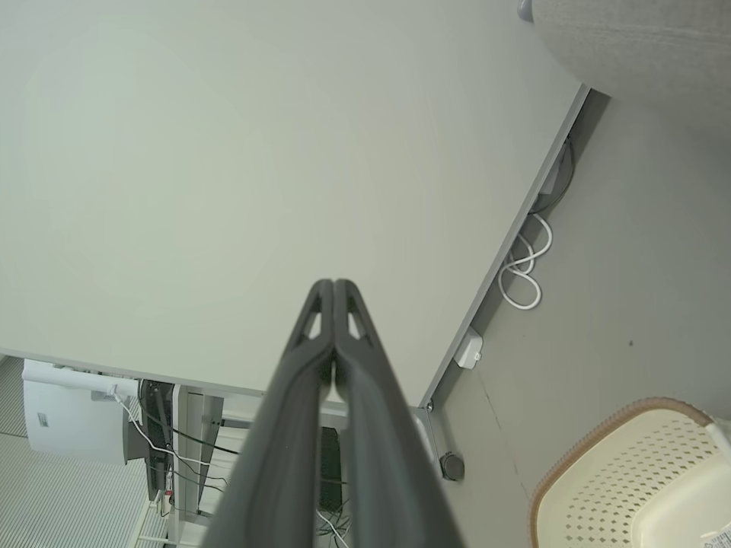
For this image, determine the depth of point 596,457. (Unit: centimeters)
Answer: approx. 43.4 centimeters
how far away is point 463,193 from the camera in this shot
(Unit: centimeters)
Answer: approx. 74.0 centimeters
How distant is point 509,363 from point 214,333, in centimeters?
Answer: approx. 67.7 centimeters
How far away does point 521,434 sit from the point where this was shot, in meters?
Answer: approx. 0.761 meters
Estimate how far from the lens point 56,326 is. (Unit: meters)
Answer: approx. 0.806 meters
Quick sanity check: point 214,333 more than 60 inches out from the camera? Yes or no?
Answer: no
